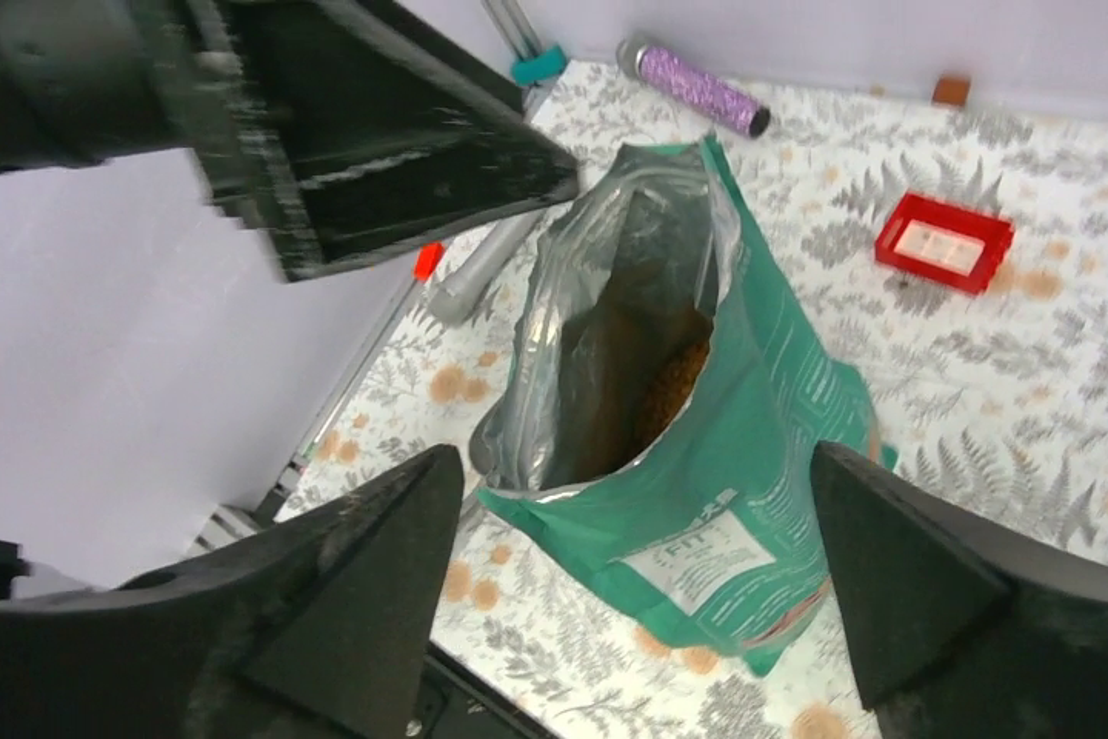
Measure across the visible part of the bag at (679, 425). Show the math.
Physical span: about 14.8 cm
Edges: (564, 569), (789, 288)
Apparent span = sqrt((789 - 564)^2 + (569 - 288)^2) = 360 px
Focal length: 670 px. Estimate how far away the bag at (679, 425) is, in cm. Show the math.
Distance from the camera = focal length * physical span / apparent span = 670 * 14.8 / 360 = 27.5 cm
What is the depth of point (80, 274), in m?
0.607
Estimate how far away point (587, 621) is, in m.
0.587
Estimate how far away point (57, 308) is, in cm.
60.1
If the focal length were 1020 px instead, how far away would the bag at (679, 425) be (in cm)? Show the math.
Distance from the camera = focal length * physical span / apparent span = 1020 * 14.8 / 360 = 41.9 cm
